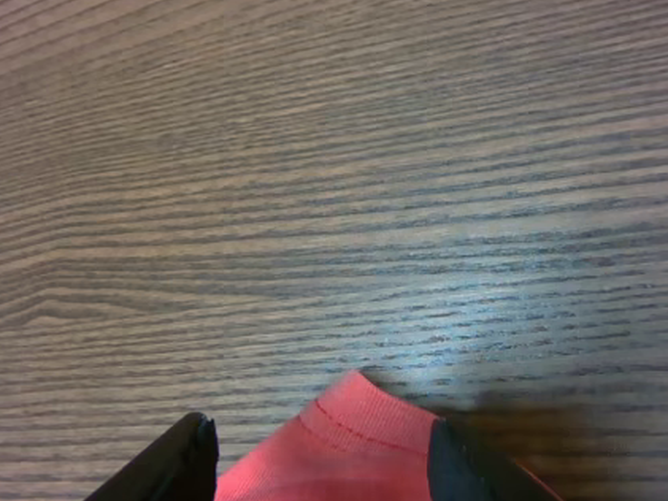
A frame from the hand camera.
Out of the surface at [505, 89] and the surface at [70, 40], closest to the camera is the surface at [505, 89].
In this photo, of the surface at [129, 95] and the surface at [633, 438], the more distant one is the surface at [129, 95].
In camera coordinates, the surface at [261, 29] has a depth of 0.181 m.
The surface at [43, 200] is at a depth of 0.187 m.
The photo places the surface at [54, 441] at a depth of 0.158 m.
